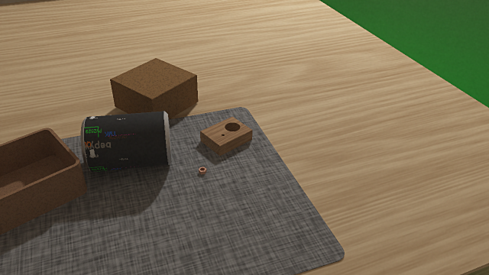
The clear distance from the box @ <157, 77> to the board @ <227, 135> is 7.6 centimetres.
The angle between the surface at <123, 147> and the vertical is 24°.
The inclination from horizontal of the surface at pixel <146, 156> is 89°.
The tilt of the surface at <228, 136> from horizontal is 1°.
